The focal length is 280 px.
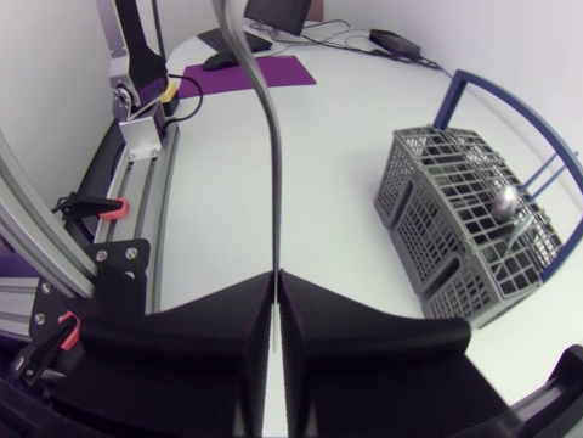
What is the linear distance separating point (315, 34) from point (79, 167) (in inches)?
66.54

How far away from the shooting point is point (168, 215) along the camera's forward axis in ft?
1.16

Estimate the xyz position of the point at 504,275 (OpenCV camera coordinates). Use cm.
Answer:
(18.0, 5.0, 17.8)

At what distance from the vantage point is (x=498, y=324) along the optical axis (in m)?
0.26

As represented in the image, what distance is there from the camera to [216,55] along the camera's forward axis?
68.1cm

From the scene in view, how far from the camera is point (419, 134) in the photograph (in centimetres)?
29.3

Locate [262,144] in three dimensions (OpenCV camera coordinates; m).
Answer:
(-0.048, -0.127, 0.458)

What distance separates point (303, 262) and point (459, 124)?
54.1 centimetres

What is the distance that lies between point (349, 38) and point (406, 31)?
273 mm

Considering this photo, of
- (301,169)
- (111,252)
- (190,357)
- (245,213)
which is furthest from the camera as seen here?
(301,169)

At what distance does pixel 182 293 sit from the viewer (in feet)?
0.93

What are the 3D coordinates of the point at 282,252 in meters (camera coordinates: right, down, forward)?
(-0.011, 0.039, 0.325)

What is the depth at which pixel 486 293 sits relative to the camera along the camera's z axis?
0.17m

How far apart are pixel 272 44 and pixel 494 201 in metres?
0.88

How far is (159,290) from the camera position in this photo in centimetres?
27.9

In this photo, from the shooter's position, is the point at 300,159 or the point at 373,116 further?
the point at 373,116

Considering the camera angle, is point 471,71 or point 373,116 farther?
point 471,71

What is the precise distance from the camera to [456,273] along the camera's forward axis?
21.6cm

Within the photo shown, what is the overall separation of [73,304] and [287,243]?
24.2cm

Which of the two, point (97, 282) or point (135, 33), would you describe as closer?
point (97, 282)

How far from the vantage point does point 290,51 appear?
0.81 metres

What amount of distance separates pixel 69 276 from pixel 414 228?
319mm

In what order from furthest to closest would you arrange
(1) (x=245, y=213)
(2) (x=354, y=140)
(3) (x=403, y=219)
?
1. (2) (x=354, y=140)
2. (1) (x=245, y=213)
3. (3) (x=403, y=219)
